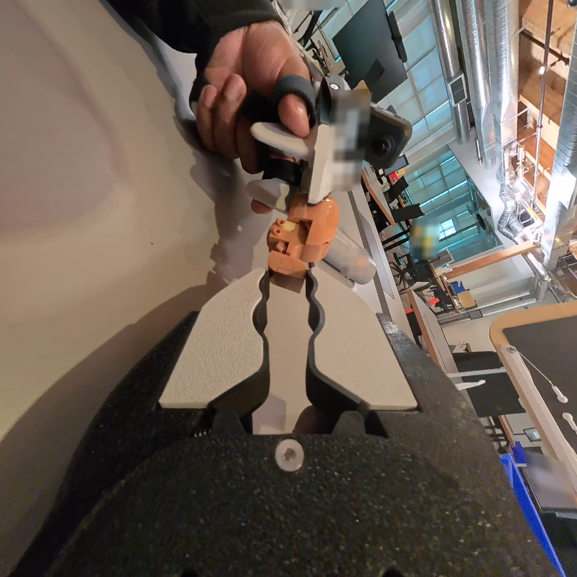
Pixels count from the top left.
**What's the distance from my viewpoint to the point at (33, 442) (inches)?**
3.3

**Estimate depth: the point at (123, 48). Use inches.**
7.7

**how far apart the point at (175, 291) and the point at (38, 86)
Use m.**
0.131

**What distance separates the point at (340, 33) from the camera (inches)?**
154.8

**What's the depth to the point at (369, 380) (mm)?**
69

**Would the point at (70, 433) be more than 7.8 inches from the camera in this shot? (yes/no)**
no

